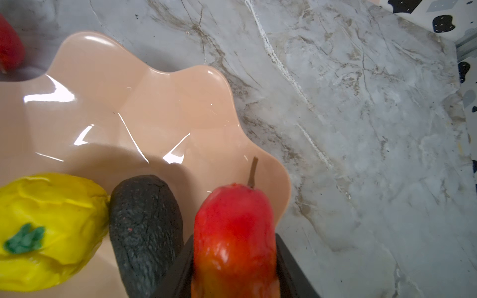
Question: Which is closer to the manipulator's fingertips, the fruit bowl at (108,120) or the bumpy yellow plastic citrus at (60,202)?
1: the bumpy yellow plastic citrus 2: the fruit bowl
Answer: 1

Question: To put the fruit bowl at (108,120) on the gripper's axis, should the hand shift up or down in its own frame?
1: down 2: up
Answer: 2

